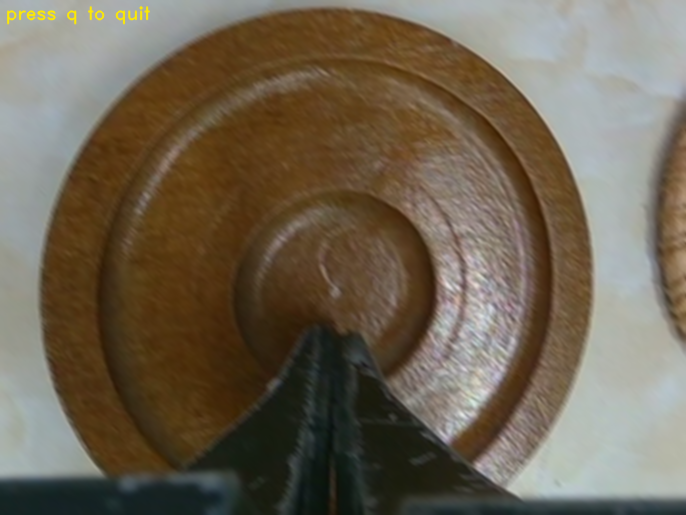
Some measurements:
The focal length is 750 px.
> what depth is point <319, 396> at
10.9 cm
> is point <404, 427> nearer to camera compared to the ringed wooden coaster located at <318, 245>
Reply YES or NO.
YES
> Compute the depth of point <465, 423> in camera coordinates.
15.8 cm
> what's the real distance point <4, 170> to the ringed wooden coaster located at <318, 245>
6.1 cm
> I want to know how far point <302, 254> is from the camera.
14.8 cm
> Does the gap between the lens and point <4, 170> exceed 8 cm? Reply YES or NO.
YES
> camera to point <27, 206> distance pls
14.2 cm
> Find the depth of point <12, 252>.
14.2 cm
